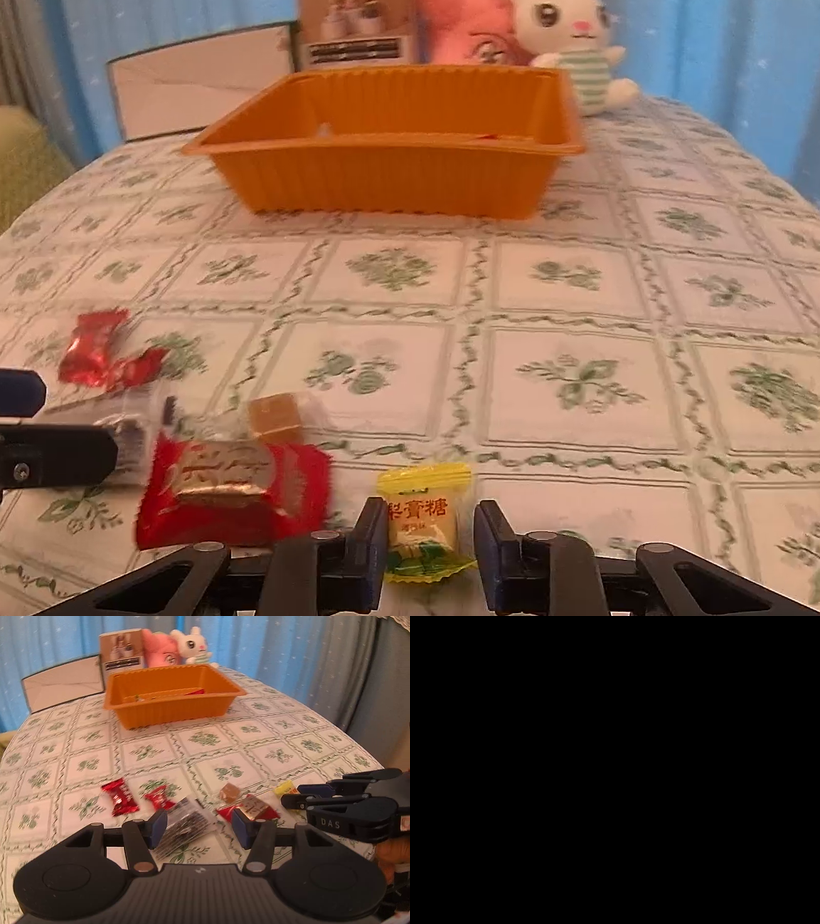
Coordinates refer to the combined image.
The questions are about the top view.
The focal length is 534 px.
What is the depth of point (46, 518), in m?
0.180
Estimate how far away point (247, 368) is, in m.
0.243
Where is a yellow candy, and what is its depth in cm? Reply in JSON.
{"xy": [424, 519], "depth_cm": 13.9}
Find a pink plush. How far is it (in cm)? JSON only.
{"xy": [468, 28], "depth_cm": 51.0}
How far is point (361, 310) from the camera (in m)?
0.271
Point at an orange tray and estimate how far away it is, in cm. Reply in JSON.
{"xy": [381, 176], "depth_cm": 32.4}
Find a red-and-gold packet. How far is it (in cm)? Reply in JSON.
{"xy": [233, 490], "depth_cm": 15.5}
